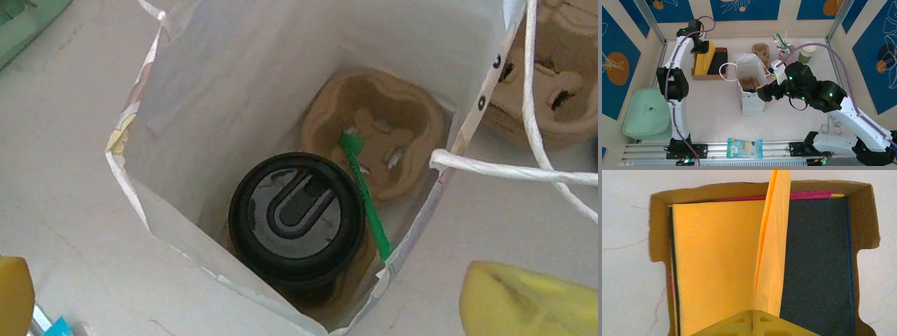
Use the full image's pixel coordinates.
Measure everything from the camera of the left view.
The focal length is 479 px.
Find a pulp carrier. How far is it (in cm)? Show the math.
Pixel: (371, 125)
Edge pixels: (321, 90), (427, 166)
Apparent size = √((427 − 321)² + (166 − 90)²) = 130 px
True size ≈ 10.9 cm
Distance = focal length × true size / apparent size = 479 × 10.9 / 130 = 40.2 cm
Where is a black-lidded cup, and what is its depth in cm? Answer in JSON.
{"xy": [295, 209], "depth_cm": 30.4}
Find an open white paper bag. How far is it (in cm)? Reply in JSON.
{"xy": [256, 63], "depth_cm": 30.7}
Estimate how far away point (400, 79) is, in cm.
40.9
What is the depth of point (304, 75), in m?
0.39
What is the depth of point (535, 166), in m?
0.41
